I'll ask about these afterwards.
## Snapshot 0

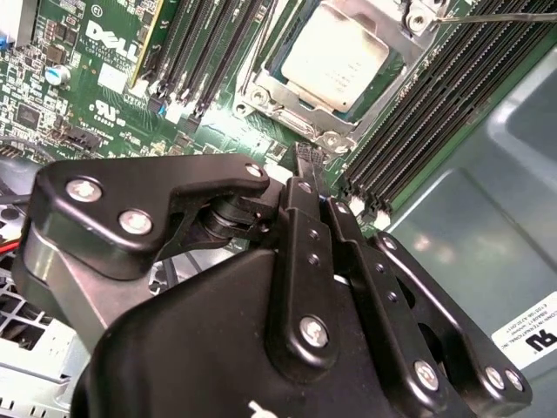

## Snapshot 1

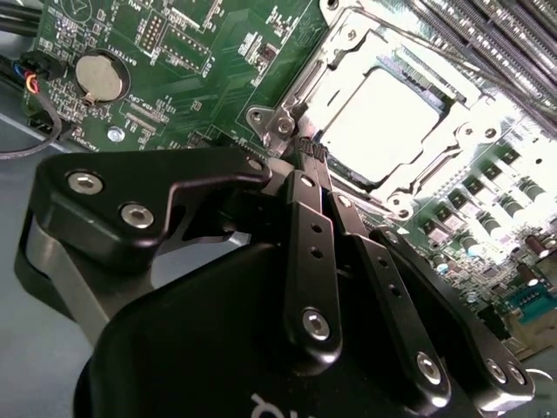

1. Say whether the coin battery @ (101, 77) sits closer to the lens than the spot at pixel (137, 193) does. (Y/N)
N.
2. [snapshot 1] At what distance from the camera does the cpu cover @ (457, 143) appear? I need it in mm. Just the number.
160
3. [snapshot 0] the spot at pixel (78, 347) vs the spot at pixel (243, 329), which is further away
spot at pixel (78, 347)
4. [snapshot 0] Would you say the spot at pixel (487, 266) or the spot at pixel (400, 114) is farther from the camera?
spot at pixel (400, 114)
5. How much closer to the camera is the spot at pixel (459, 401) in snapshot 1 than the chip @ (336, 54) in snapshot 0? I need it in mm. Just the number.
91
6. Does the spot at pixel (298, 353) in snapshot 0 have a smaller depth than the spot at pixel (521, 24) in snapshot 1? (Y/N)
Y.
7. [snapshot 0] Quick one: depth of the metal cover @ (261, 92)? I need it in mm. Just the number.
178
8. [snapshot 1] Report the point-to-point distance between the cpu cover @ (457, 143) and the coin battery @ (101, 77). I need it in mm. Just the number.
162
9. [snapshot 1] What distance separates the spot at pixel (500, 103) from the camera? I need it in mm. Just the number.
151
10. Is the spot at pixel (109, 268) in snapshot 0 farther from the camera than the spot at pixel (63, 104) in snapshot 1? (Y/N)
N.
